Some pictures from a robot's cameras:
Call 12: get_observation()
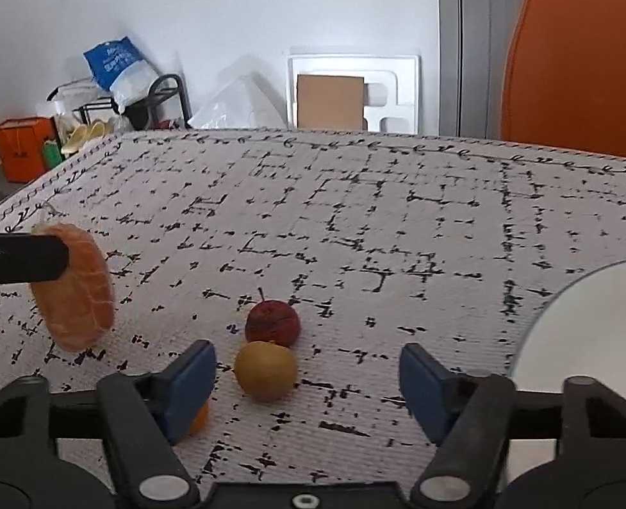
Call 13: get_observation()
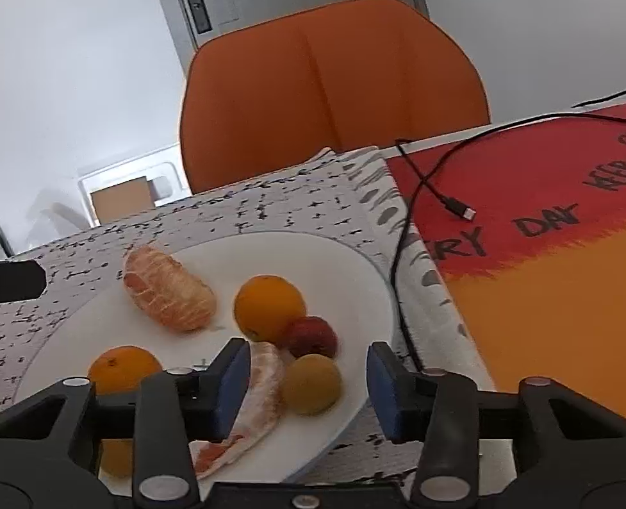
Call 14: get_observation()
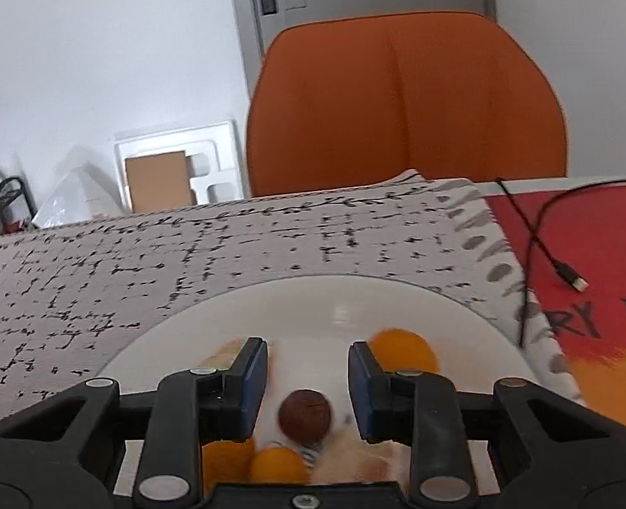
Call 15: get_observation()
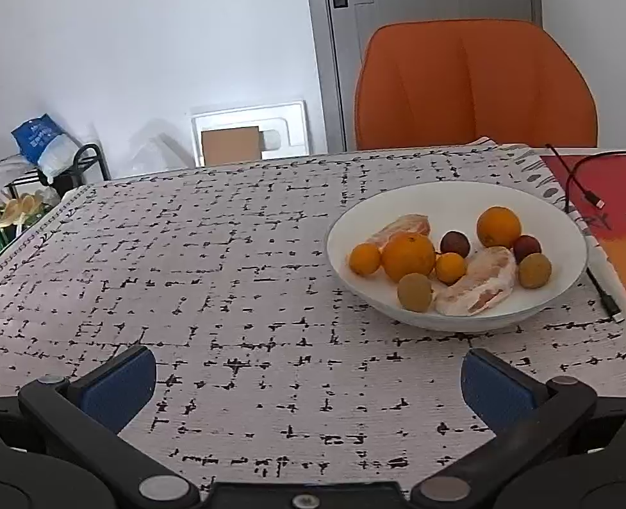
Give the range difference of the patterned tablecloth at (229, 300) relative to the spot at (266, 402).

~99 mm

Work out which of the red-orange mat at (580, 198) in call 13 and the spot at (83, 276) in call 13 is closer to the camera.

the red-orange mat at (580, 198) in call 13

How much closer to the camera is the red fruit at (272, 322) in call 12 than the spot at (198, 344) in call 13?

59 mm

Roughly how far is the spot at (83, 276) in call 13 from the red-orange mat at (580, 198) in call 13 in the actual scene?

~425 mm

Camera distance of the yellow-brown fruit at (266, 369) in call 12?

~187 mm

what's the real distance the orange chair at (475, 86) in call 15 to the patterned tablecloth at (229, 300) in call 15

~695 mm

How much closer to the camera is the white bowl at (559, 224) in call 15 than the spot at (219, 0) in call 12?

1204 mm

